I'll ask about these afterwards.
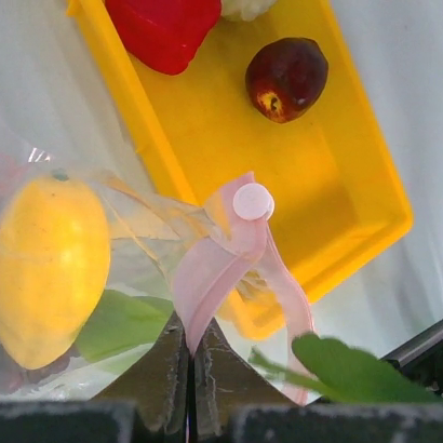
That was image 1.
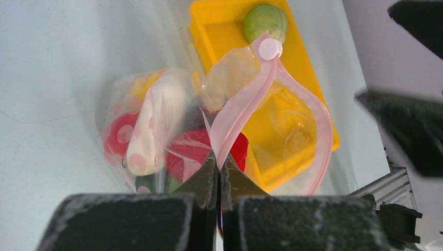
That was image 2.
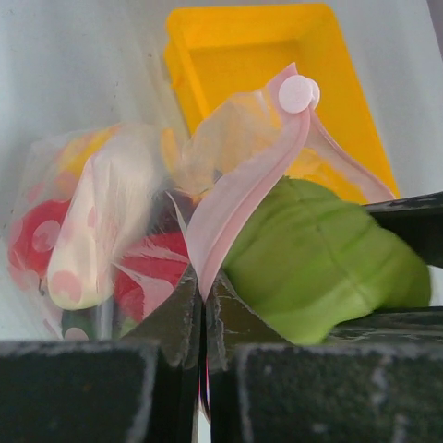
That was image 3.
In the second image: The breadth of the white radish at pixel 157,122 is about 5.4 cm.
